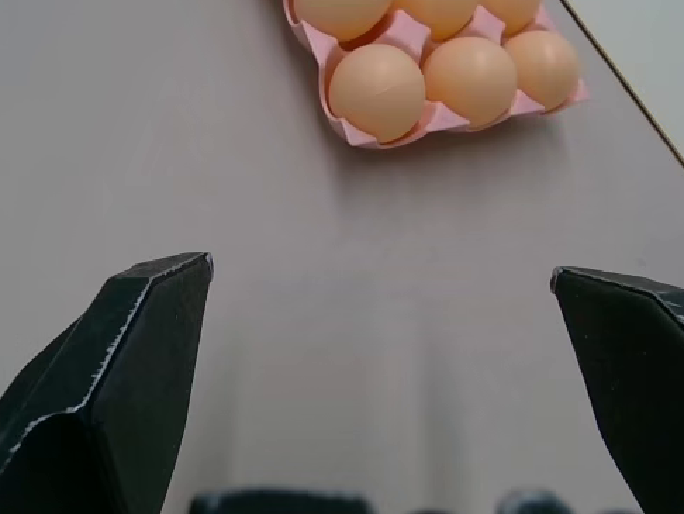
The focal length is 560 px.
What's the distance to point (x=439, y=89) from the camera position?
Close to 23.3 centimetres.
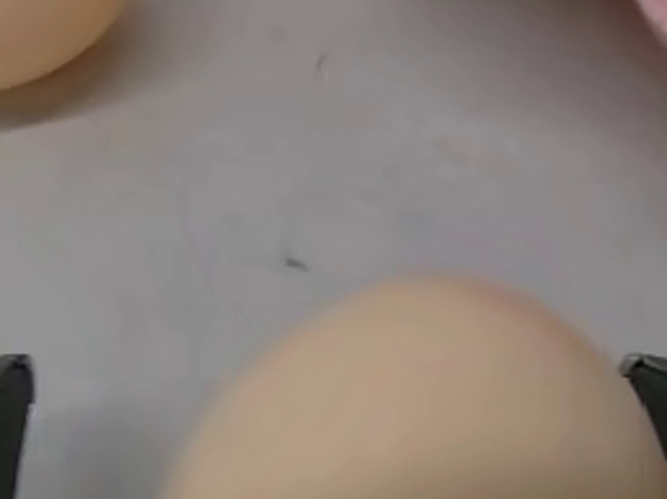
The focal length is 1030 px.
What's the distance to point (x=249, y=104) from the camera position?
Close to 13.5 centimetres.
